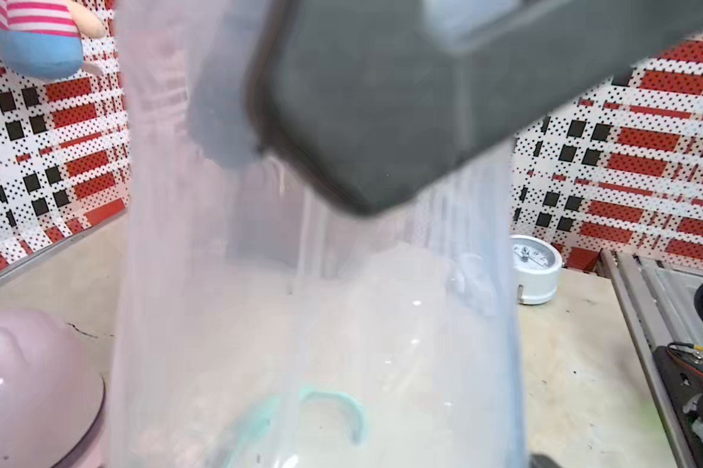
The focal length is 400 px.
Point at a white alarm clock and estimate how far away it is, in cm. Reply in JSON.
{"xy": [534, 255], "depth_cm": 49.2}
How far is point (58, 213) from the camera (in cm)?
59.3
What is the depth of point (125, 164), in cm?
67.5
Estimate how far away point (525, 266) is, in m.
0.47
